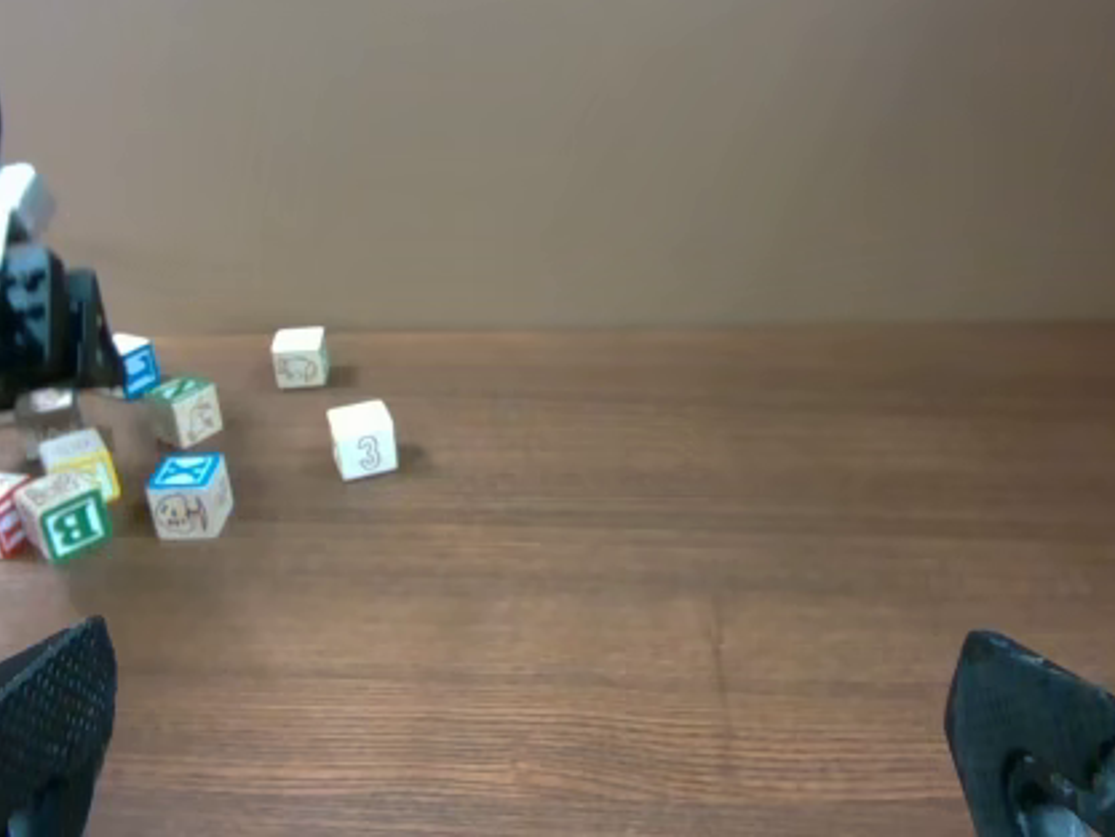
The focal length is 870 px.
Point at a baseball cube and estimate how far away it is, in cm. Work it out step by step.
Pixel: (193, 480)
Endpoints: (148, 497), (231, 497)
Span in pixels = 231 − 148 = 83 px
True span ≈ 3.8 cm
Distance from the camera = focal length × true span ÷ span in pixels = 870 × 3.8 ÷ 83 = 39.8 cm
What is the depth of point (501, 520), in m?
0.428
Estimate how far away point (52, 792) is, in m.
0.083
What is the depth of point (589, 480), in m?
0.458
